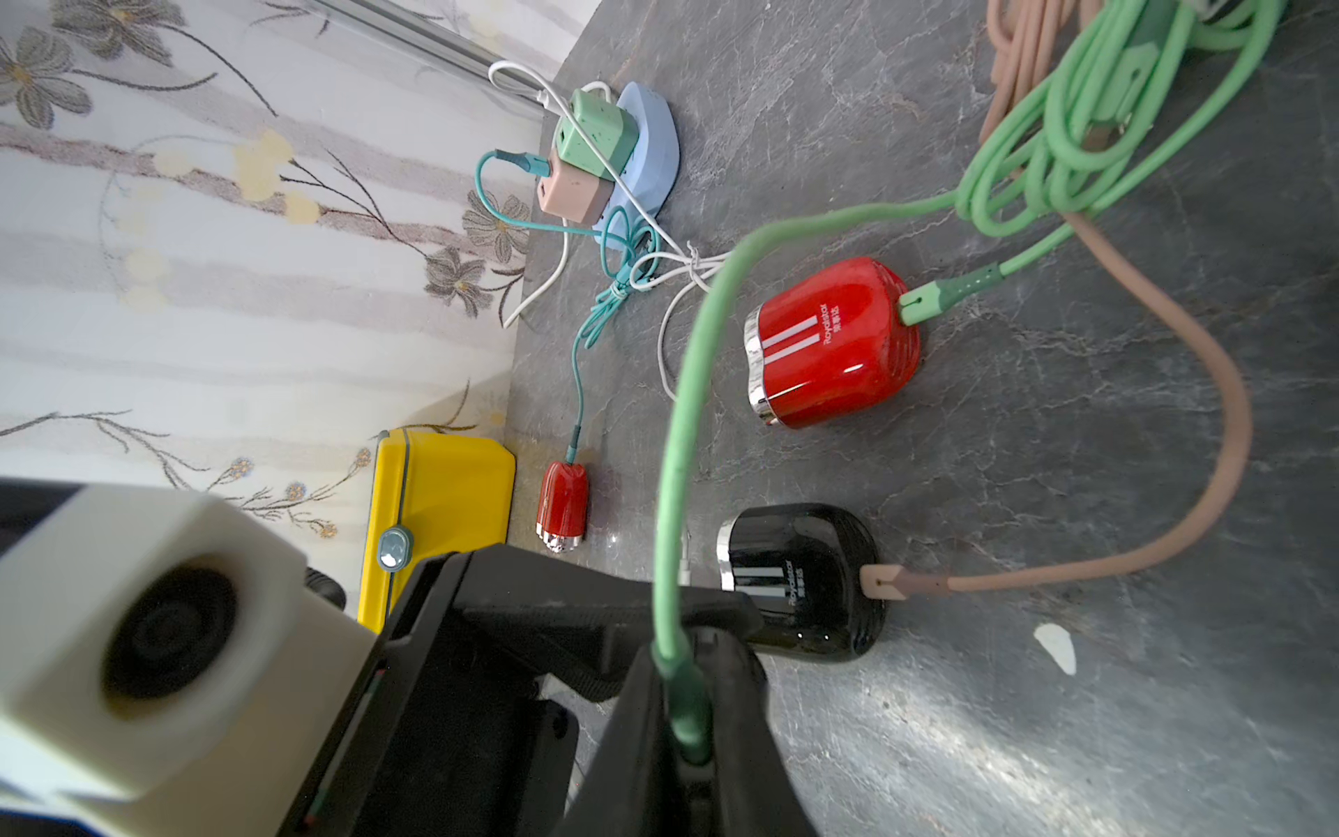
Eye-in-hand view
Give your best guess for how wide the red shaver @ <830, 347> is.
Answer:
59 mm
I want the one farther from the camera, the green charger @ <611, 126> or the black shaver @ <792, 553>.
Answer:
The green charger
camera to the red shaver @ <830, 347> distance pls
Answer:
169 mm
